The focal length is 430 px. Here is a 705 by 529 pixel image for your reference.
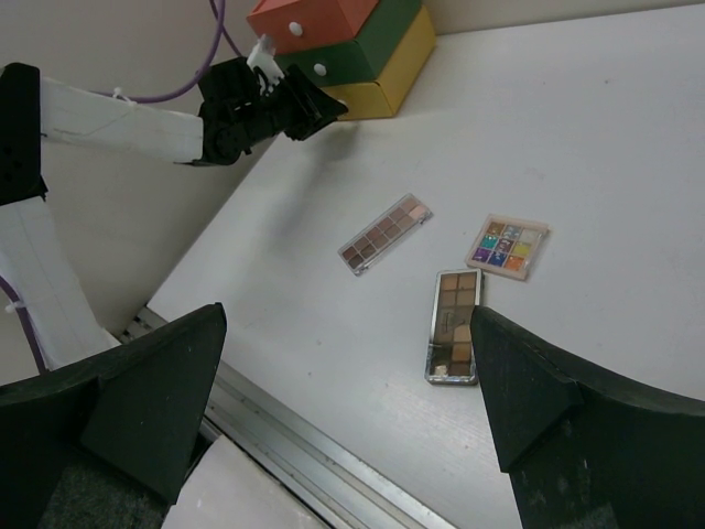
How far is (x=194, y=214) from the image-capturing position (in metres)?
0.843

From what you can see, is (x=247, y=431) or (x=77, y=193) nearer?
(x=247, y=431)

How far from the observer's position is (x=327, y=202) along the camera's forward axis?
0.684 metres

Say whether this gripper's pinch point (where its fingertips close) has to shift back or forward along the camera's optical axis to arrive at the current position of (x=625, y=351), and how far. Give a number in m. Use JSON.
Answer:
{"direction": "forward", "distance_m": 0.225}

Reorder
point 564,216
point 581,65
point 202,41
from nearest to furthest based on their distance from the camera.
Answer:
point 564,216
point 581,65
point 202,41

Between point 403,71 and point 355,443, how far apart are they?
0.586 metres

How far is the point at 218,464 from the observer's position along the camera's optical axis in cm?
49.1

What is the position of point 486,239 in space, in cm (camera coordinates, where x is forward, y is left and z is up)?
(50.0, -14.3, 2.5)

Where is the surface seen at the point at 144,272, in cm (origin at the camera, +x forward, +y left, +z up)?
(79.7, 40.3, -2.1)

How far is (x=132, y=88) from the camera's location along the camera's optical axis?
719mm

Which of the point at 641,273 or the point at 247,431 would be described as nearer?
the point at 641,273

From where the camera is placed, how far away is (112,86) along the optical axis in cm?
69.8

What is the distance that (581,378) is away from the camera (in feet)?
0.274

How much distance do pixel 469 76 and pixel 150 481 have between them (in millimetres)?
729

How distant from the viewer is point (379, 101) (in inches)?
28.01

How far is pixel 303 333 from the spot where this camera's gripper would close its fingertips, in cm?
41.9

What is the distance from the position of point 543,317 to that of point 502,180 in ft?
0.654

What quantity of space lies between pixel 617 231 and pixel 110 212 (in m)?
0.755

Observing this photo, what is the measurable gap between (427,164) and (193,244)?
0.497 metres

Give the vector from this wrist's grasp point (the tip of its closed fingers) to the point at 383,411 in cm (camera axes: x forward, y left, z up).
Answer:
(29.8, -2.8, -13.6)

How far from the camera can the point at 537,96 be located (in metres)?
0.601

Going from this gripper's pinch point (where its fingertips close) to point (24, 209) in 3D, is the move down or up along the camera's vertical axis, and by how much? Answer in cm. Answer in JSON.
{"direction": "up", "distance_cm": 6.8}

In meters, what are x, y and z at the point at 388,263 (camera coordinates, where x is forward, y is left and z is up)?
(0.554, -0.033, -0.003)

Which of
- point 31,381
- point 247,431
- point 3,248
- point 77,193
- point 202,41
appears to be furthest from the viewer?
point 202,41

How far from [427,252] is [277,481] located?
310mm

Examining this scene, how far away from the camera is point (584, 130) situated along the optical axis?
529mm

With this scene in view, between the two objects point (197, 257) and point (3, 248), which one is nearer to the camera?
point (3, 248)
